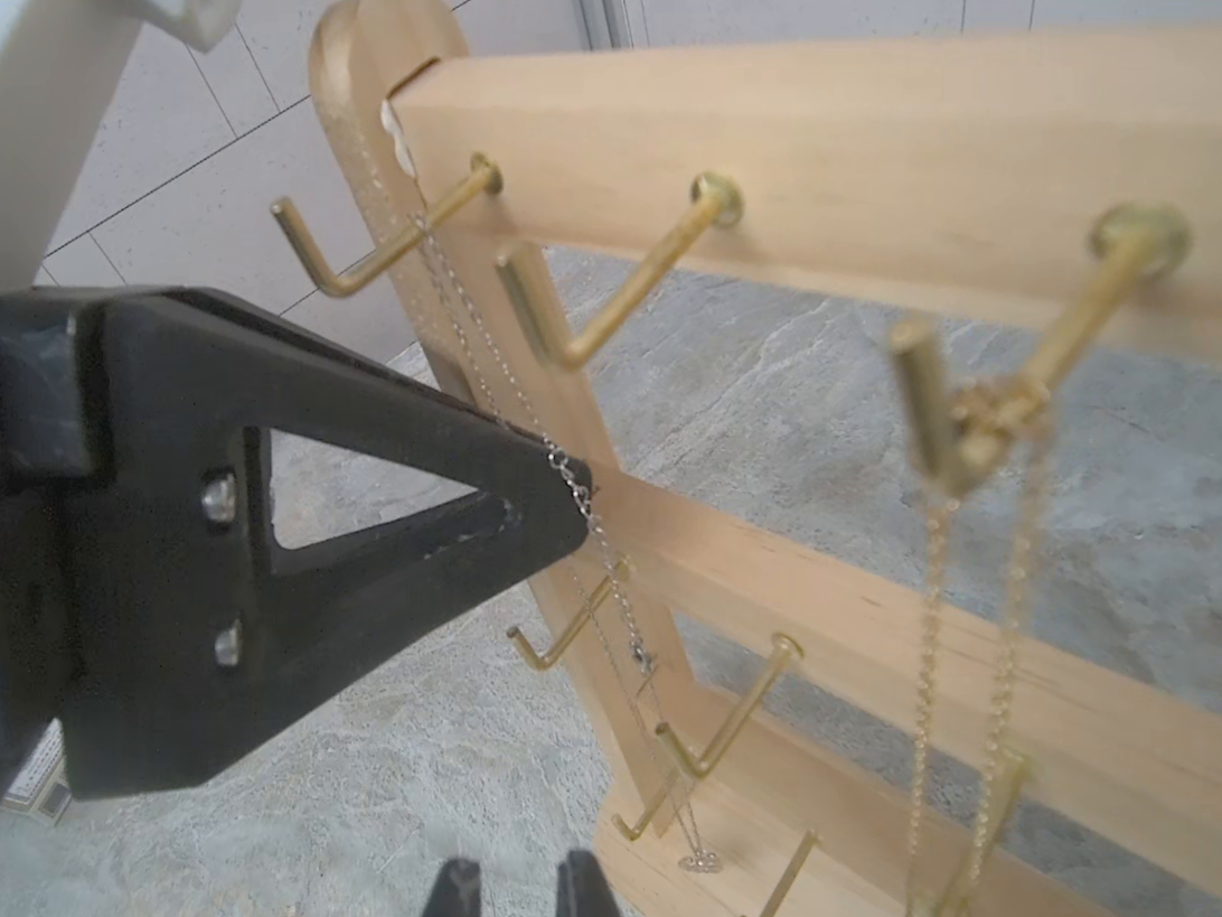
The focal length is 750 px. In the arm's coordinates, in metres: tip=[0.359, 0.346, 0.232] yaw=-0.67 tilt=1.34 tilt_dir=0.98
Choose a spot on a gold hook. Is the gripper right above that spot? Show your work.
Gold hook: pixel (715, 199)
Where the gripper would land: below the image
Offset right in the image ≈ 0.042 m
Offset up in the image ≈ 0.044 m
Image right, in the arm's axes = (cos(yaw), sin(yaw)) = (cos(-0.67), sin(-0.67)) = (0.784, -0.621)
Image up, in the arm's axes = (-sin(yaw), cos(yaw)) = (0.621, 0.784)
Move = offset right * image right + offset up * image up = 0.042 * (0.784, -0.621) + 0.044 * (0.621, 0.784) = (0.060, 0.008) m
Target = tip + move = (0.359, 0.346) + (0.060, 0.008) = (0.419, 0.354) m
Length of the move = sqrt(0.060^2 + 0.008^2) = 0.061 m
Lined up (within 0.02 m)? 0.061 >= 0.02, so no
